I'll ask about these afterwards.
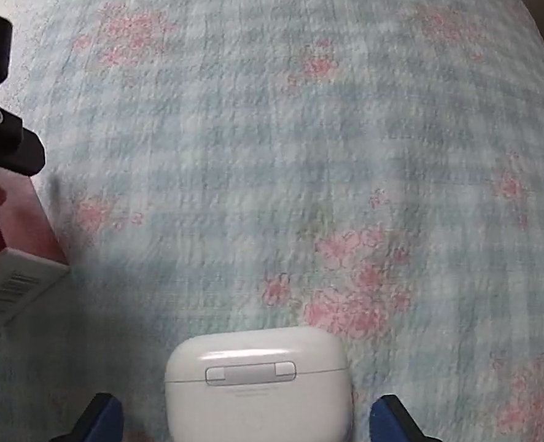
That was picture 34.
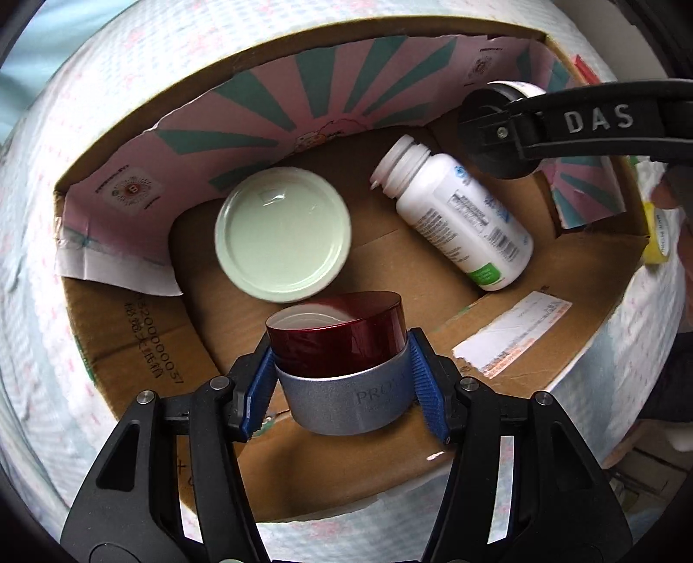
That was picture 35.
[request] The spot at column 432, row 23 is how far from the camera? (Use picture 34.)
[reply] 17.5 centimeters
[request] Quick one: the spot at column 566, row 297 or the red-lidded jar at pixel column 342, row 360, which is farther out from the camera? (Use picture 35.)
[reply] The spot at column 566, row 297
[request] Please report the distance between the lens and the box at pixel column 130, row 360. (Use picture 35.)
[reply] 8.6 centimeters
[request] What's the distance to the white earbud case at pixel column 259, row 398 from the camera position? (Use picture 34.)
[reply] 10.0 centimeters
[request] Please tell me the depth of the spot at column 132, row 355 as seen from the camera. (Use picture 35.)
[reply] 8.9 centimeters
